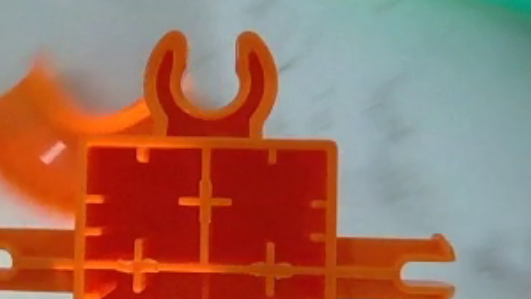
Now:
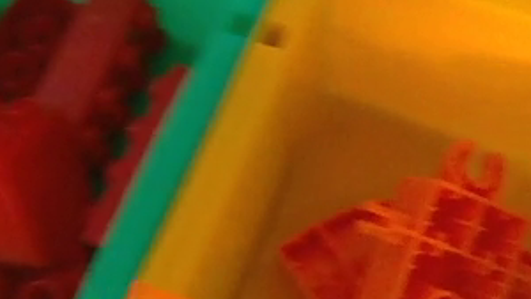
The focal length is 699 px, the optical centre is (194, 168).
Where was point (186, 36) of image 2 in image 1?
out of view
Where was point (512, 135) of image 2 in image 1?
out of view
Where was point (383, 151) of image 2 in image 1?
out of view
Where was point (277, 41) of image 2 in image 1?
out of view
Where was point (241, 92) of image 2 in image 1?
out of view
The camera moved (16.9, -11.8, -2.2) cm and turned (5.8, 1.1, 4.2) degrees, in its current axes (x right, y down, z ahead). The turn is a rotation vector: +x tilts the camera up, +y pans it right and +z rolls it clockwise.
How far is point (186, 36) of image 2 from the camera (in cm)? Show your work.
Same point in image 1: out of view, so can't triangulate
Depth by eye ≈ 24.6 cm
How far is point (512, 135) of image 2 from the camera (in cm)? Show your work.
Same point in image 1: out of view, so can't triangulate
Depth by eye ≈ 21.5 cm
